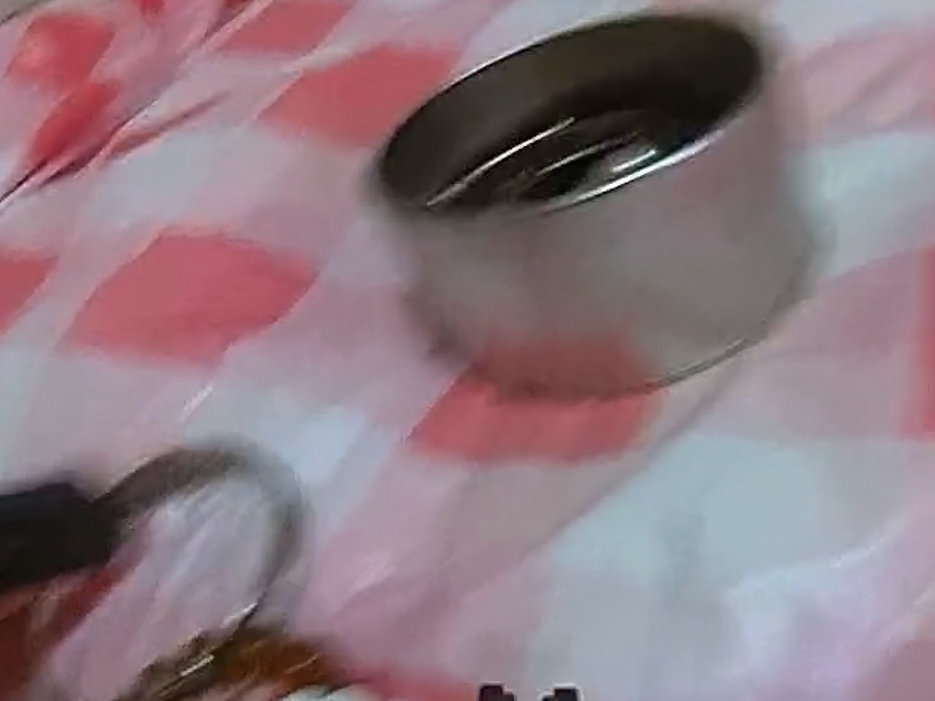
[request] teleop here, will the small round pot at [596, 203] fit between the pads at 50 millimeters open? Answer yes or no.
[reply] No
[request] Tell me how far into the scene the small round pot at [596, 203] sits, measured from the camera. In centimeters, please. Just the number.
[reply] 16.8
